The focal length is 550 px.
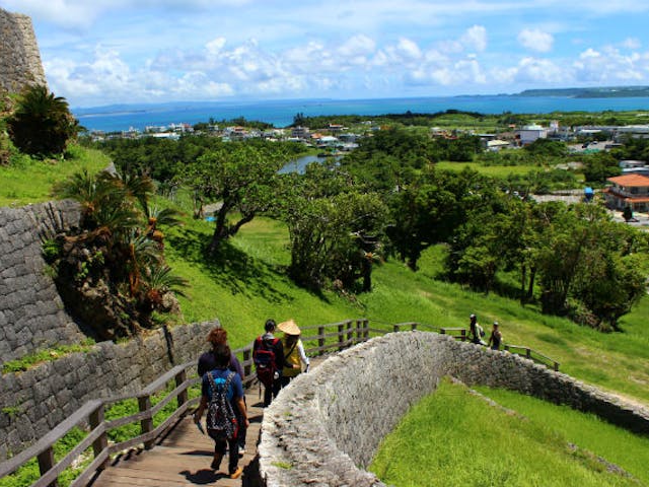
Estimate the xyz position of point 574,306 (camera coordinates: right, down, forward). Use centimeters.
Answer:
(1507, 382, 3343)

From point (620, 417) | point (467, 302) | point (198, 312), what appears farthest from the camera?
point (467, 302)

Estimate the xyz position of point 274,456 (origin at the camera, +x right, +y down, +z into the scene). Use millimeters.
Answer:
(-499, 2107, 5441)

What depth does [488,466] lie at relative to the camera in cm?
977

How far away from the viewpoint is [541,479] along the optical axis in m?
10.1

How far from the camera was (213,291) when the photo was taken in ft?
53.6

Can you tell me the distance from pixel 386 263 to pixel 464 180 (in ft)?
37.8

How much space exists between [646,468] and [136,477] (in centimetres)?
1313

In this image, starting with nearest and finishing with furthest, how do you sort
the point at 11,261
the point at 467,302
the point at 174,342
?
the point at 11,261 → the point at 174,342 → the point at 467,302

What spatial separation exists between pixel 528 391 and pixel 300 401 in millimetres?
13732

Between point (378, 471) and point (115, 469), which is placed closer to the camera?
point (115, 469)

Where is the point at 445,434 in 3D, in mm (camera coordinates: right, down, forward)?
(2455, 3875, 11186)

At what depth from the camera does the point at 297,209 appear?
2150 cm

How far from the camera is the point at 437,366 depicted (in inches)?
613

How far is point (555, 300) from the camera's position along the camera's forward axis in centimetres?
3366

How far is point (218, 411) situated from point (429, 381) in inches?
388

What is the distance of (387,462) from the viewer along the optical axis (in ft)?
30.7

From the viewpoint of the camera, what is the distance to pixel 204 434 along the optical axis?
7274mm

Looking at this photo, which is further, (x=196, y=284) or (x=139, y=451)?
(x=196, y=284)

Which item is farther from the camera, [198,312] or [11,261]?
[198,312]

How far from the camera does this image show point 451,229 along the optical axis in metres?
43.3

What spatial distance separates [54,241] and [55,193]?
1.05 metres

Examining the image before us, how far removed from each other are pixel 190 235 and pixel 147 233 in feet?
26.6
